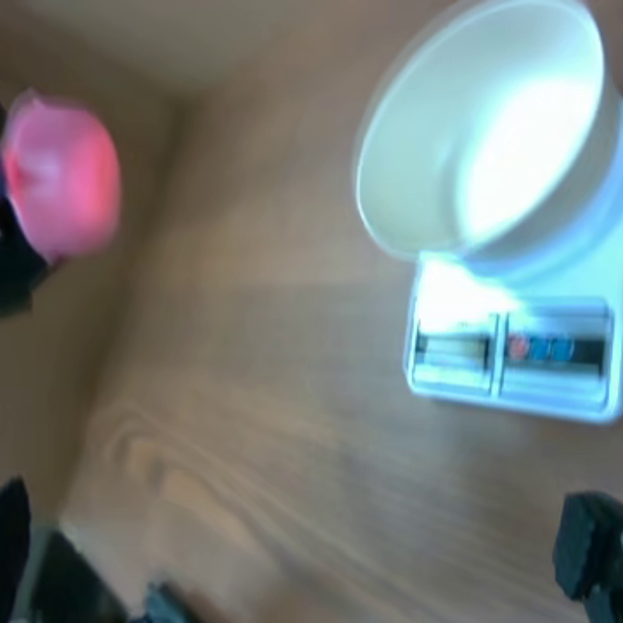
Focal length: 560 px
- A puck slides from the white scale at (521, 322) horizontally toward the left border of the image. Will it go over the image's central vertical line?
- Yes
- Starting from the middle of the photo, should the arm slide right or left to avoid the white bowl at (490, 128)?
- Left
